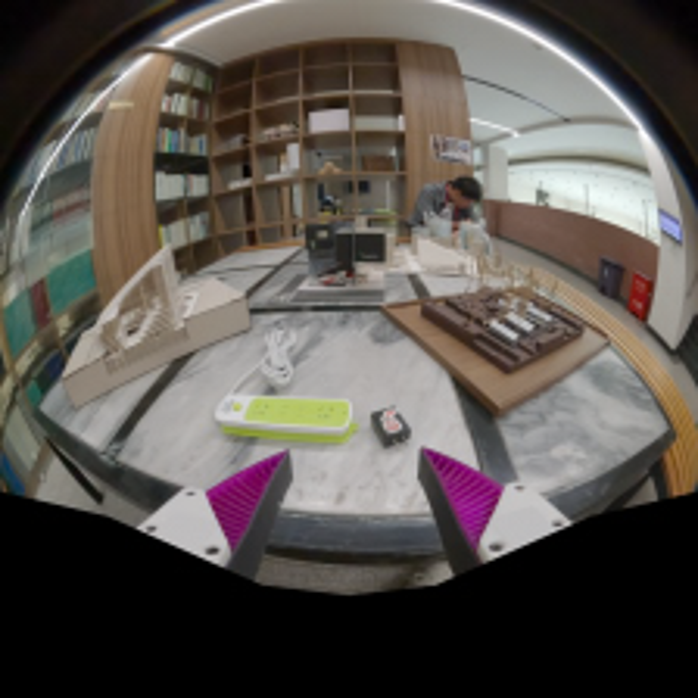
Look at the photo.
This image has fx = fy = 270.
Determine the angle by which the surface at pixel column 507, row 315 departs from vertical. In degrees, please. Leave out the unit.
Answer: 80
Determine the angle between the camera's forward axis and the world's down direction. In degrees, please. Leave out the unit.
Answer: 59
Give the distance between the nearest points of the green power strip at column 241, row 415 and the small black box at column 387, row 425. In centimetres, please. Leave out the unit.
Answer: 2.7
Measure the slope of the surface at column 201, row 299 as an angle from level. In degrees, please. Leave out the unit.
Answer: 2
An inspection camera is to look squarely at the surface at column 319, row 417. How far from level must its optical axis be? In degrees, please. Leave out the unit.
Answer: 89
